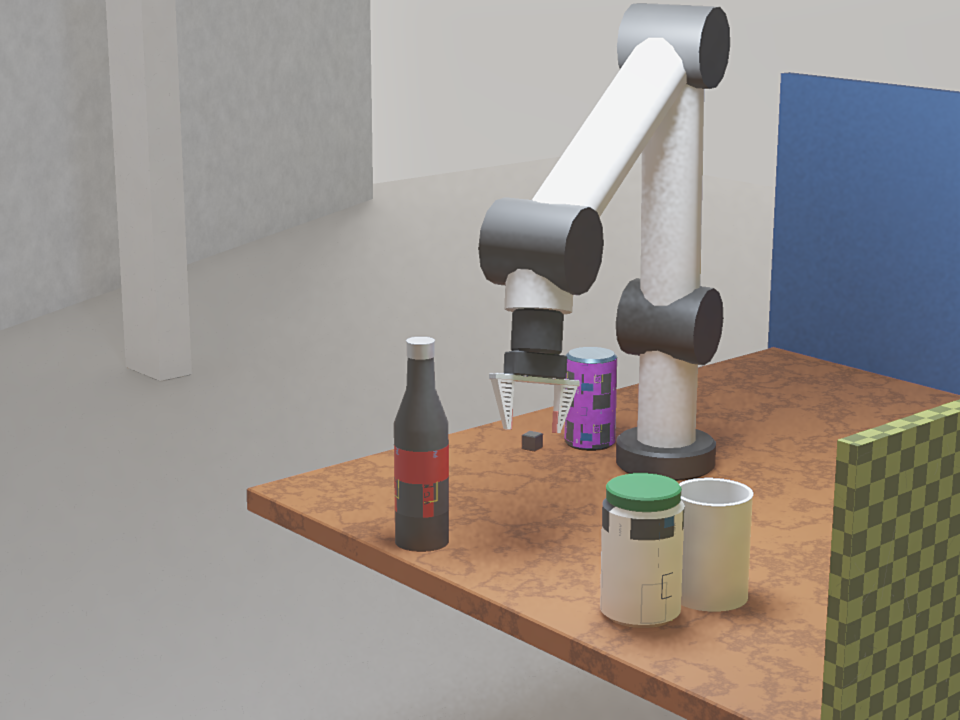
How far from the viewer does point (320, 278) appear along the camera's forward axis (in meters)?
5.828

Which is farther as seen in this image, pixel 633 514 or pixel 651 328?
pixel 651 328

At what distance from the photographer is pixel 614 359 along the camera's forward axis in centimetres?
223.5

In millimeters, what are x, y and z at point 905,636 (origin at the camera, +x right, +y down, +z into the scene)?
(361, 235, 1498)

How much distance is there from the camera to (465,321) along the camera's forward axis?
5.289m

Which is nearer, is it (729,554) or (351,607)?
(729,554)

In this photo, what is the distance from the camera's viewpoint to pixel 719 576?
5.786ft

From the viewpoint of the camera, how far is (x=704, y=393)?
250.0cm

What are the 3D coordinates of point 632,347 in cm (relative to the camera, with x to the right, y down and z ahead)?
(18.6, -1.5, 214.5)

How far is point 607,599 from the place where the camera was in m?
1.742

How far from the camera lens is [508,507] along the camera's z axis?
2.058 meters

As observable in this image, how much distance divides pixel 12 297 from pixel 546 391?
1.693 m

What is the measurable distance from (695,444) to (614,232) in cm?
443.2

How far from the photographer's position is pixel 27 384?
4645mm

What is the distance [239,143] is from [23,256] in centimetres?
121.2

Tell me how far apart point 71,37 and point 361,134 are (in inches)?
74.33

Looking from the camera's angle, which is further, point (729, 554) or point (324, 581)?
point (324, 581)
